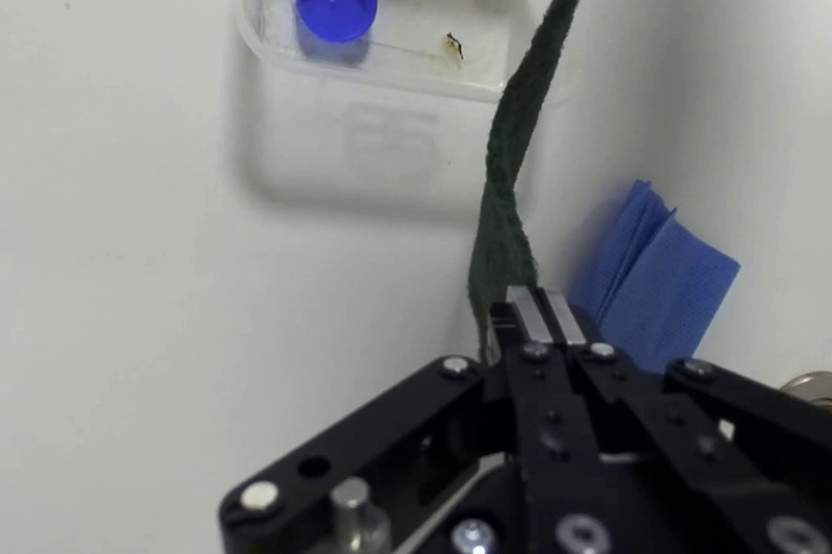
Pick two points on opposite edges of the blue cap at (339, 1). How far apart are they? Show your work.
Physical span ≈ 3.9 cm
Edges: (296, 1), (377, 1)
Span in the image = 377 - 296 = 81 px
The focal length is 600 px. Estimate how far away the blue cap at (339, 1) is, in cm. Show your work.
Distance = focal length × physical span / span in the image = 600 × 3.9 / 81 = 28.9 cm
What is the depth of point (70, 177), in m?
0.268
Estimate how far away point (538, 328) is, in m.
0.144
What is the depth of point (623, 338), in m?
0.403
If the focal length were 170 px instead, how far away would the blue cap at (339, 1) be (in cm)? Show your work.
Distance = focal length × physical span / span in the image = 170 × 3.9 / 81 = 8.2 cm
